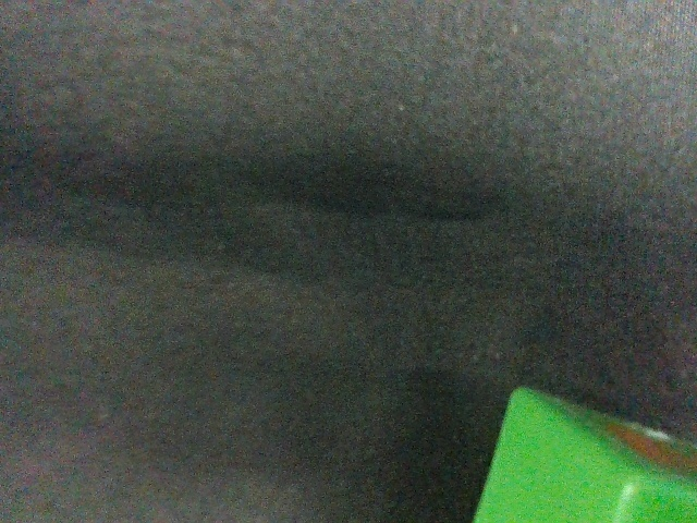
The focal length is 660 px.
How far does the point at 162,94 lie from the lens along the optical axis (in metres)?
0.097

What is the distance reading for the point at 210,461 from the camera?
0.099m

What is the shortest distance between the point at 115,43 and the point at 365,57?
36 millimetres

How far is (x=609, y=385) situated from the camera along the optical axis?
97 mm

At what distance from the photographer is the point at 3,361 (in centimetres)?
9.9

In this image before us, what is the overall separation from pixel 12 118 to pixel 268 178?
0.126 ft

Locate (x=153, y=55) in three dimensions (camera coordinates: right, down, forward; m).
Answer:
(-0.029, -0.030, 0.097)

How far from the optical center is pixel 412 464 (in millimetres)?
98

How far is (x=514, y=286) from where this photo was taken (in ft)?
0.318

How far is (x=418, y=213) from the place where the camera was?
9.7cm

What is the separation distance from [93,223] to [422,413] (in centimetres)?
5.6

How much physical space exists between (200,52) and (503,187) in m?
0.048

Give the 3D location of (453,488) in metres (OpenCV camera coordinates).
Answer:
(0.015, 0.033, 0.098)

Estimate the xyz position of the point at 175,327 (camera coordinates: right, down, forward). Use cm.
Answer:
(-2.6, 1.0, 9.8)

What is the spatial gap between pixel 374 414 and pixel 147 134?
53 millimetres

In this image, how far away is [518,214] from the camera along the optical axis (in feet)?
0.317

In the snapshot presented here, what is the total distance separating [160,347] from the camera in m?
0.098

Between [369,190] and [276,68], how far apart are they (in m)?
0.022
